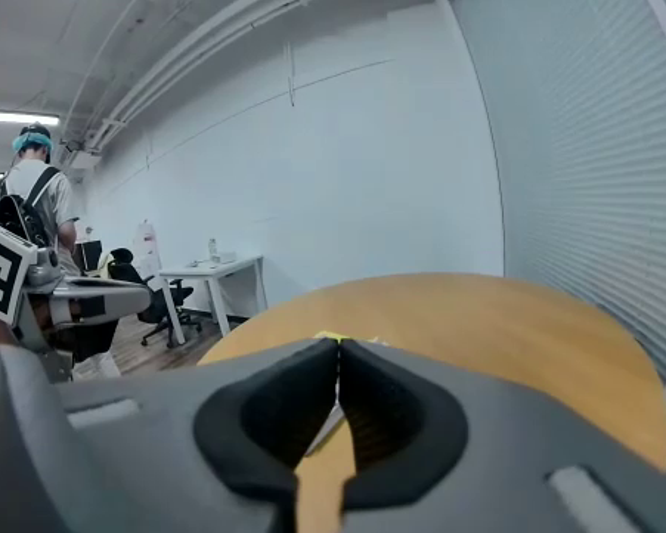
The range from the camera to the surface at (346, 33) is 1.3 m.
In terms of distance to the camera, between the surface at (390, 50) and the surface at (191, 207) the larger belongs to the surface at (191, 207).
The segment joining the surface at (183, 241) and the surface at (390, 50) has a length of 3.0 m.
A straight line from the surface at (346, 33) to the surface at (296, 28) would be 0.6 m long.
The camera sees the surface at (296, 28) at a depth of 1.4 m.
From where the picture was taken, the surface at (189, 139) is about 2.1 m away.
